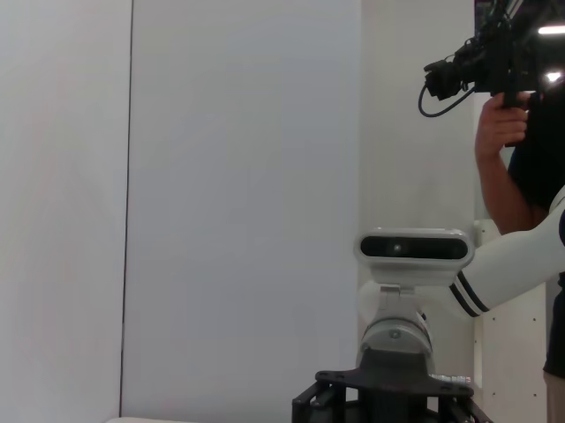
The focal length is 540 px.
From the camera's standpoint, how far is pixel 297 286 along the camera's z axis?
86.8 cm

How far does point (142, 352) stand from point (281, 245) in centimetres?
28.6

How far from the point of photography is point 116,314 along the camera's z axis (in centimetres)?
87.0

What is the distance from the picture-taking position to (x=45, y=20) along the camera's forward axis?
691mm

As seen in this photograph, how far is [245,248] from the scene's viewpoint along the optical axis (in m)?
0.880

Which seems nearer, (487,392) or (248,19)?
(248,19)

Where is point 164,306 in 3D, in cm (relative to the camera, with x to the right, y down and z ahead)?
(-18.4, 15.2, 88.5)

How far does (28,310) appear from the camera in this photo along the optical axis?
65.6 centimetres

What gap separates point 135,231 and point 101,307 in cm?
13.9

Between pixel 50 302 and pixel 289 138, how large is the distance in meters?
0.436

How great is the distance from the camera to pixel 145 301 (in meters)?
0.889

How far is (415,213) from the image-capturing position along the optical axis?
1.700 meters

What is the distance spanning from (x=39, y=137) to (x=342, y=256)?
0.474 metres

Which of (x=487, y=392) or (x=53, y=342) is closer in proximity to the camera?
(x=53, y=342)

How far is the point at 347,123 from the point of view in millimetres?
883

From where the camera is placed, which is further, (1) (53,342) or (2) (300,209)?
(2) (300,209)

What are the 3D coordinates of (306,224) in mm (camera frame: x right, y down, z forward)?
(49, 17, 874)
